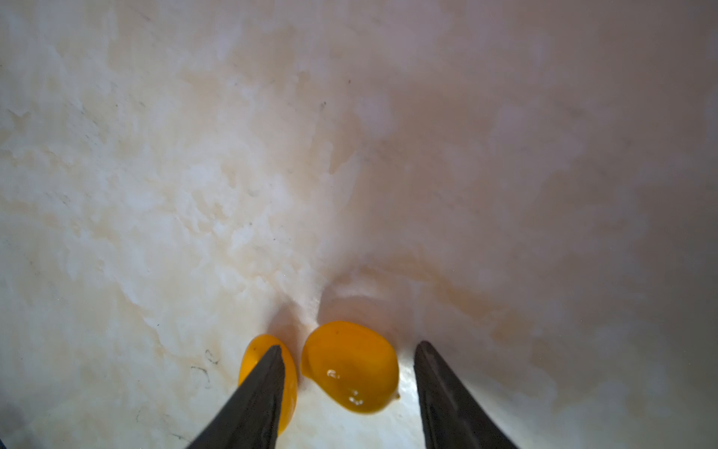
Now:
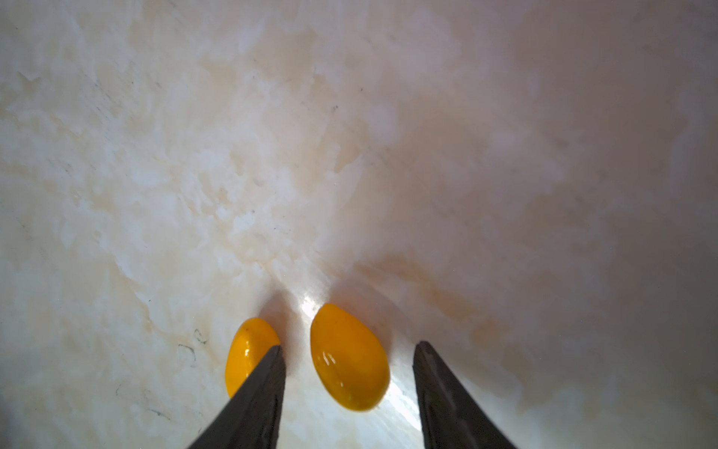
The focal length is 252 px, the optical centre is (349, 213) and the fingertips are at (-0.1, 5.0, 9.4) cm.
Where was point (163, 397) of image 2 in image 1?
[183, 421]
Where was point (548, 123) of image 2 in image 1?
[558, 92]
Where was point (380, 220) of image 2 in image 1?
[382, 219]
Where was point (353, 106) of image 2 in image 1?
[343, 101]
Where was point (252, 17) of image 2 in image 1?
[229, 21]
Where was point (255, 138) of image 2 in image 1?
[244, 147]
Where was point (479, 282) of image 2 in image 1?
[496, 274]
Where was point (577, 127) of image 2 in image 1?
[592, 91]
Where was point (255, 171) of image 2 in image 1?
[248, 182]
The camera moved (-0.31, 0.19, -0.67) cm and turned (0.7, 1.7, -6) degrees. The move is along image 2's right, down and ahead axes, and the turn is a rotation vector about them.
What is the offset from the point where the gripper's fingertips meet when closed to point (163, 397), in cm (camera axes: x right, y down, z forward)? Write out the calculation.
Match in image 1: (183, 421)
Lens distortion: small
With the camera's turn undone = (183, 421) rotated by (-0.7, -1.7, 6) degrees = (148, 411)
Shift in x = 148 − 163 = -15 px
Pixels from centre = 148 − 349 = -201 px
Depth = (focal length × move right − pixels from centre × move ahead) / shift = (252 × (-0.31) − (-201) × (-0.67)) / (-15) = (-78.12 − 134.67) / (-15) = -212.79 / (-15) = 14.2 cm
Right of the camera ≈ -10.5 cm
Down from the camera ≈ 9.7 cm
From the fingertips = (right, down, depth) − fingertips = (-10.5, 9.7, 14.2) − (-0.1, 5.0, 9.4) = (-10.4, 4.7, 4.8) cm
Is that point where the fingertips would close? no
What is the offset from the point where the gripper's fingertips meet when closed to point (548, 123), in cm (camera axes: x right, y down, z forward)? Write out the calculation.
Match in image 1: (558, 92)
Lens distortion: small
With the camera's turn undone = (558, 92) rotated by (-0.7, -1.7, 6) degrees = (556, 120)
Shift in x = 556 − 548 = 8 px, too small to triangulate
Depth by eye ≈ 8.7 cm
Right of the camera ≈ 6.9 cm
Down from the camera ≈ -2.9 cm
From the fingertips = (right, down, depth) − fingertips = (6.9, -2.9, 8.7) − (-0.1, 5.0, 9.4) = (7.0, -7.9, -0.7) cm
Is that point where the fingertips would close? no
